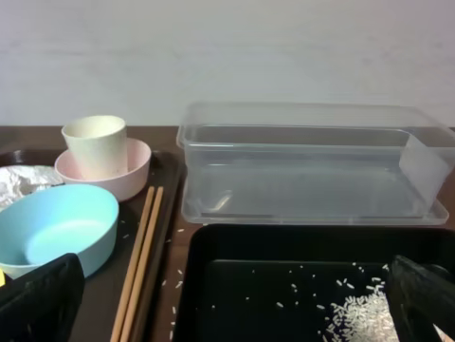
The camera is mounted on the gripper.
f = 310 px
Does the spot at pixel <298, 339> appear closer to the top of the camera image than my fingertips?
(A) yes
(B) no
B
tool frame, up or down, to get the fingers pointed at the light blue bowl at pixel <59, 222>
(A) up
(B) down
B
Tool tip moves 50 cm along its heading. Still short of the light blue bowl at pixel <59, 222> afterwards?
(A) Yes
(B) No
B
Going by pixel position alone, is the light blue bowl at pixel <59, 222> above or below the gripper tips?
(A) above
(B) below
A
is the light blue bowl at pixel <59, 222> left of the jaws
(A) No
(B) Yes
B
